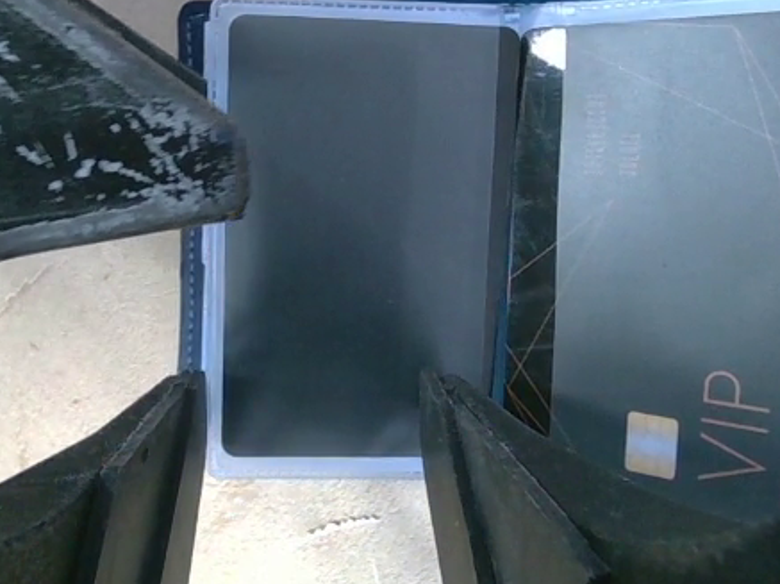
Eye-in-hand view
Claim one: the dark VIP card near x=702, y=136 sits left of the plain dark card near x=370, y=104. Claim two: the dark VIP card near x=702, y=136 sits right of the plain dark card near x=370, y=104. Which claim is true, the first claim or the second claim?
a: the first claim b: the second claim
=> b
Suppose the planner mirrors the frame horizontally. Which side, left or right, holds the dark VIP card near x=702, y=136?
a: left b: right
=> a
